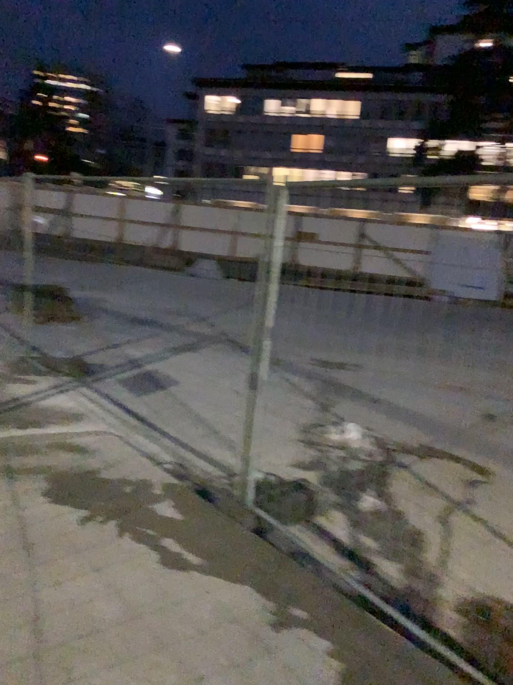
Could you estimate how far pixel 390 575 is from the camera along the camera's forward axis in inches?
114

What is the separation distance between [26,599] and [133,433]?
7.05ft

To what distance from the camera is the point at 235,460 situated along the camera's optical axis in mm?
4027

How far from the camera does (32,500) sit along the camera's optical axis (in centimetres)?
318

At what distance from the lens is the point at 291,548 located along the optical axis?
2.90 metres

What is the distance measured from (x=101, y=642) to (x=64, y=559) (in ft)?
2.08

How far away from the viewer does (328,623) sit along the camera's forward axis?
230cm

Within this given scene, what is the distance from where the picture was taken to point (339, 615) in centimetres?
237

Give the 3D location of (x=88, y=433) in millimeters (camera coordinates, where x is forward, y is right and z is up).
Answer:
(4324, -1275, -749)

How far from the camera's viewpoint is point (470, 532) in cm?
346

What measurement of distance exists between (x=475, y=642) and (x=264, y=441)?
88.0 inches

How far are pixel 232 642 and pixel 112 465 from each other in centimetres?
188

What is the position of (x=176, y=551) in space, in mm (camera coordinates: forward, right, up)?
(2730, -381, -1038)

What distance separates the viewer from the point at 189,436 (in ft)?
14.3

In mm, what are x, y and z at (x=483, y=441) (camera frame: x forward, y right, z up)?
(4801, 1929, -900)

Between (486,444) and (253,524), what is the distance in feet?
8.44

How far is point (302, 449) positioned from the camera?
439 cm
